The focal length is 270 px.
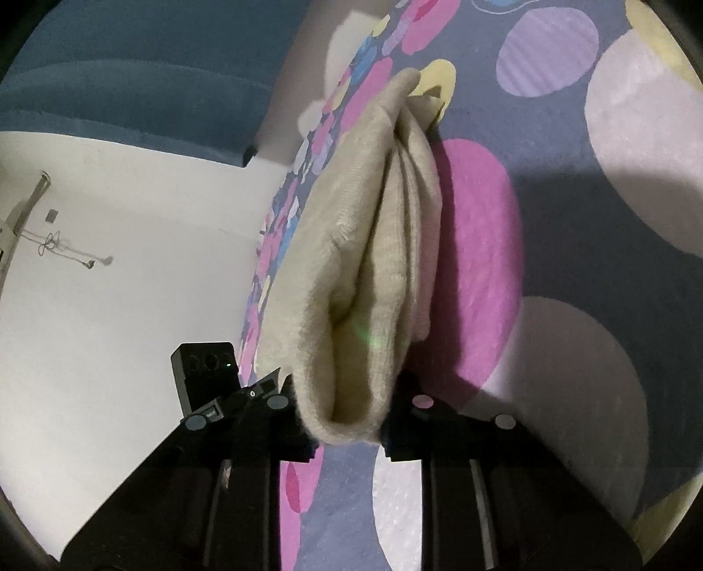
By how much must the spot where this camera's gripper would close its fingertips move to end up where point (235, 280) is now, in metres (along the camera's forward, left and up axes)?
(1.111, 0.560, 0.055)

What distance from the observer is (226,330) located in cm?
114.6

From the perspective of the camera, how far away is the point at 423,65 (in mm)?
183

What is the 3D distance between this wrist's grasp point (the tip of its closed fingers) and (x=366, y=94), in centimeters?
35.8

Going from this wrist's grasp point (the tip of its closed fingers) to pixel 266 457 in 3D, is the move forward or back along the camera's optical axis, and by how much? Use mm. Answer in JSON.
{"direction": "back", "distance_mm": 75}

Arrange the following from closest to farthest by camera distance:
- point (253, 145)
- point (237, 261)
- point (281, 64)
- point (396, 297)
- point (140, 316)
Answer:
point (396, 297)
point (281, 64)
point (253, 145)
point (140, 316)
point (237, 261)

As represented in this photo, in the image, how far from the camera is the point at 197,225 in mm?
1195

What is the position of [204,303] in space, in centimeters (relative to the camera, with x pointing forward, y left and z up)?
(113.5, 67.9, -8.9)

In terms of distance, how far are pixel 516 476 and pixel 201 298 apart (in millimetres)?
1314

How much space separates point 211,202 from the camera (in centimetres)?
103.9

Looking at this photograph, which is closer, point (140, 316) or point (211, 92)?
point (211, 92)

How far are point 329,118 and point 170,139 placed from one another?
0.447 metres

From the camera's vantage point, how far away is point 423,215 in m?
0.124

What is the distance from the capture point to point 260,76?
0.466 metres

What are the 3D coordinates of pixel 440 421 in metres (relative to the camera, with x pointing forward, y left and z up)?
(0.070, -0.027, -0.041)

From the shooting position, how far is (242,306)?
1.219 m

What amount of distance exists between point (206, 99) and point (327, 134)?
0.360m

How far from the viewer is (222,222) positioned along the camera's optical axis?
46.06 inches

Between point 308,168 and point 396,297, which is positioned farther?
point 308,168

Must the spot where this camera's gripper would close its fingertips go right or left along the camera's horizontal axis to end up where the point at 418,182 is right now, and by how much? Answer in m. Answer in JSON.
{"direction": "right", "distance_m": 0.034}

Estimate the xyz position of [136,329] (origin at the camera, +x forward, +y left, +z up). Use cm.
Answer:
(93.1, 96.2, -20.6)

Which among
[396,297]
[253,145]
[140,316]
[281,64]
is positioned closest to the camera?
[396,297]

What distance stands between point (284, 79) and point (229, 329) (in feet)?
3.407

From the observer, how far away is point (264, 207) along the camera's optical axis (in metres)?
1.059

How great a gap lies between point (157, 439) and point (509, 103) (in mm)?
1440

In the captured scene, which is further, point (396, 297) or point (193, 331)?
point (193, 331)

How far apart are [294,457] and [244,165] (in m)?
0.776
